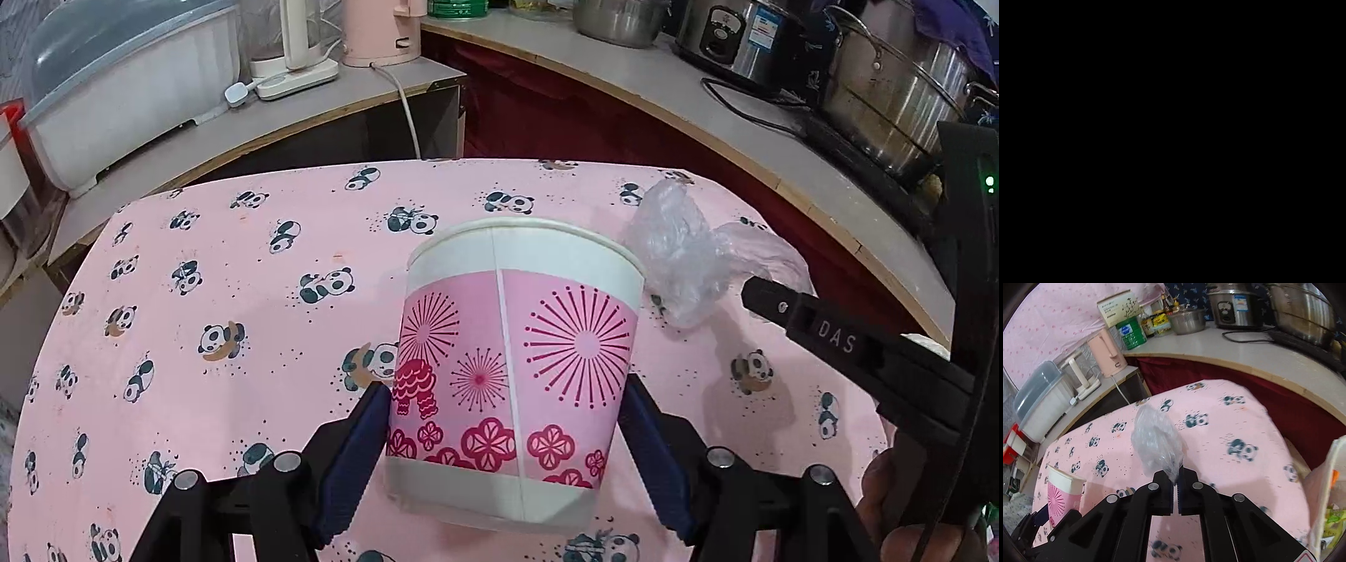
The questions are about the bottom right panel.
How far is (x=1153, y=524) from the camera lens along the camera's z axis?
0.124 metres

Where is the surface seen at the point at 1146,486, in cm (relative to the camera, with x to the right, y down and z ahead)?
(-1.9, 3.8, 8.0)

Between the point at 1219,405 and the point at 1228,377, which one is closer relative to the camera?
the point at 1219,405

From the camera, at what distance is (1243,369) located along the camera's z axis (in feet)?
0.749

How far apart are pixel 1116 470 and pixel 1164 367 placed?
47.8 centimetres

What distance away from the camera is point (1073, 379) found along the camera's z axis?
0.520 m

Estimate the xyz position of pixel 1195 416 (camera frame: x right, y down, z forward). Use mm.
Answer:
(31, -18, 207)

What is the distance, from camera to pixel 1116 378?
54.6 centimetres

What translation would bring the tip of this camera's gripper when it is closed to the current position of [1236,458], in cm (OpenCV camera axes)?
(7.1, 0.0, 1.4)

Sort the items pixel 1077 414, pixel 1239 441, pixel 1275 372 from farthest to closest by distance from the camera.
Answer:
1. pixel 1077 414
2. pixel 1275 372
3. pixel 1239 441

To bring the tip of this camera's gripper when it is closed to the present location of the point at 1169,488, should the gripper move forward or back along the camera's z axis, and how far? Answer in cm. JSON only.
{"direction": "back", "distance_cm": 4.6}

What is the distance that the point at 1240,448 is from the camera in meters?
0.149

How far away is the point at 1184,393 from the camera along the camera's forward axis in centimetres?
25.2

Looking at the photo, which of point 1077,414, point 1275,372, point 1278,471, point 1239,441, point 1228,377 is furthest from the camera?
point 1077,414

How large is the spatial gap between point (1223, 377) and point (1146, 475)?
28.7cm

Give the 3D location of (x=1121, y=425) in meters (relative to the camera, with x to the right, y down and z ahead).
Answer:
(-0.109, -0.004, 0.255)

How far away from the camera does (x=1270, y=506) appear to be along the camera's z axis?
0.304 ft

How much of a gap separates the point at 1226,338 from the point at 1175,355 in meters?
0.187

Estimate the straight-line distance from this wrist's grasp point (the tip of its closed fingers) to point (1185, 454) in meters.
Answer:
0.045

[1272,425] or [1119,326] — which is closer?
[1272,425]

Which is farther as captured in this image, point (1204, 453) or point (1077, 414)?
point (1077, 414)

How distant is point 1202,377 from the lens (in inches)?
15.24

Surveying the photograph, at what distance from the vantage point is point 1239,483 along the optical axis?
0.125 metres

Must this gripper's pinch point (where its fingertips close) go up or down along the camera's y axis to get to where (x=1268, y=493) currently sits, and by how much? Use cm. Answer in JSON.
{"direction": "down", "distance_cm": 3.4}

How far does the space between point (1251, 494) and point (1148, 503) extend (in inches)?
4.32

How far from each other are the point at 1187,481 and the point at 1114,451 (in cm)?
17.4

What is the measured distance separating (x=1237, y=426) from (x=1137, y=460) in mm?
153
